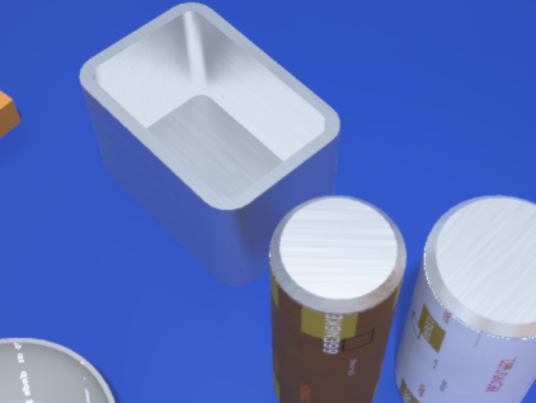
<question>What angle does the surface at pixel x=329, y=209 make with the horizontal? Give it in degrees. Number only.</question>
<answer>0</answer>
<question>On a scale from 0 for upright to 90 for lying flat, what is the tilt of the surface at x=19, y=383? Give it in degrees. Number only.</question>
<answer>49</answer>
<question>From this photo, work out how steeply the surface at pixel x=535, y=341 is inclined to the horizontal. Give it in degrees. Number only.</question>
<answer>89</answer>
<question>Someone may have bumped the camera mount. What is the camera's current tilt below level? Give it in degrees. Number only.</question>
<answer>56</answer>
